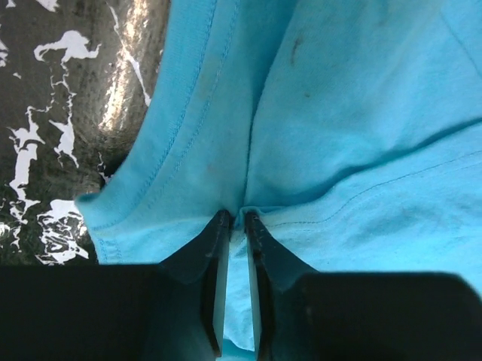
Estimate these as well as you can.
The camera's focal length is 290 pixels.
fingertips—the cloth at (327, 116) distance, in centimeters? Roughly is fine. 7 centimetres
